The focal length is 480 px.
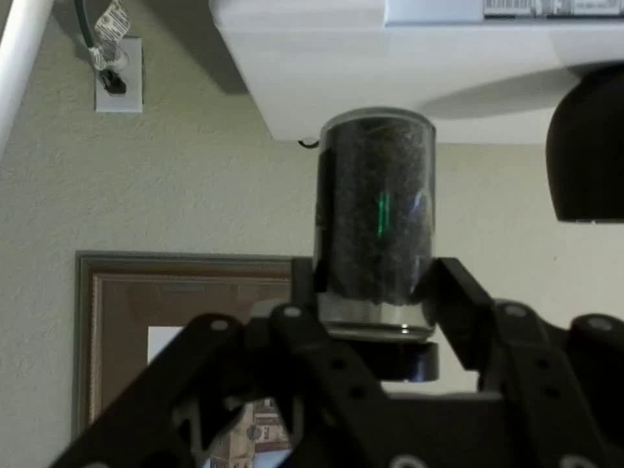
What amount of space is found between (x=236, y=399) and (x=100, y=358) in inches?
25.14

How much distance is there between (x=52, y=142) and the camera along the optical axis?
673 millimetres

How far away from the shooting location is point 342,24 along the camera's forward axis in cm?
29.1

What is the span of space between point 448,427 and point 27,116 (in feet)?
2.478

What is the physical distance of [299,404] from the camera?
103 mm

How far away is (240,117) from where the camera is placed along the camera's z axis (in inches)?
27.48

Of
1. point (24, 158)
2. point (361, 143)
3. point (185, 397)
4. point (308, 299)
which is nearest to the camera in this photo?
point (185, 397)

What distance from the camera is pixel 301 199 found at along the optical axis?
706mm

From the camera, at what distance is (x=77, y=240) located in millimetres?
675

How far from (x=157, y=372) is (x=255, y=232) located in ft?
1.981

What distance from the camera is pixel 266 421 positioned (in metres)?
0.654

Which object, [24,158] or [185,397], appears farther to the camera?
[24,158]

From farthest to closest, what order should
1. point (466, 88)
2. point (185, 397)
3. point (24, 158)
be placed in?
point (24, 158) → point (466, 88) → point (185, 397)

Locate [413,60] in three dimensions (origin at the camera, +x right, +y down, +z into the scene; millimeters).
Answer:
(71, -124, 344)

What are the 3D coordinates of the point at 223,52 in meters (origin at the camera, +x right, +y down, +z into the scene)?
(-0.130, -0.267, 0.694)

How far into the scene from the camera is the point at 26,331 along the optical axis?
66.9 centimetres

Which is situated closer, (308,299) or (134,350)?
(308,299)

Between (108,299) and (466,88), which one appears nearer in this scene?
(466,88)

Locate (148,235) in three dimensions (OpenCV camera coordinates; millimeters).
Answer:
(-239, 2, 684)

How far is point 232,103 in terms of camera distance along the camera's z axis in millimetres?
697

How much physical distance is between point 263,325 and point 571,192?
0.314 m

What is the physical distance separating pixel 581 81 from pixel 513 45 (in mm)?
94

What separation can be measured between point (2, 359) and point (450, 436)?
762mm
